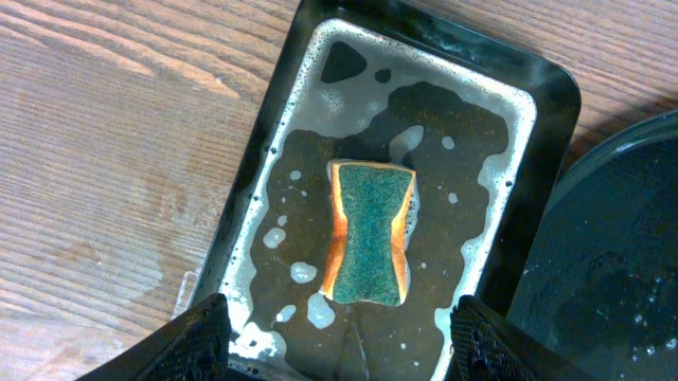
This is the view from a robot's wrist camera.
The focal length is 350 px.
What depth does the camera see the sponge seen at [369, 233] at in mm? Leave out the unit. 217
is the surface at [173, 21] further away than 110 millimeters from cam
Write 1 for yes and 0 for no. 1
Please verify whether the lens is less than 80 millimeters from the surface at [554, 360]. Write 1 for yes and 0 for no. 1
Tell me if the surface at [596, 141] is nearer to the camera than 500 millimeters. Write 1 for yes and 0 for no. 1
Give me the range from the camera to the surface at [555, 271]. I need it in mm. Leave out the unit. 252
Going by depth from the camera, is the surface at [144, 239] the nearer one relative to the surface at [202, 347]? Write 1 for yes and 0 for no. 0
In this picture, how far from the camera is the surface at [21, 230] in mm? Leave out the unit. 234
How much is the distance from the surface at [202, 347] to the sponge seen at [369, 233] in mm? Leave out the unit. 146
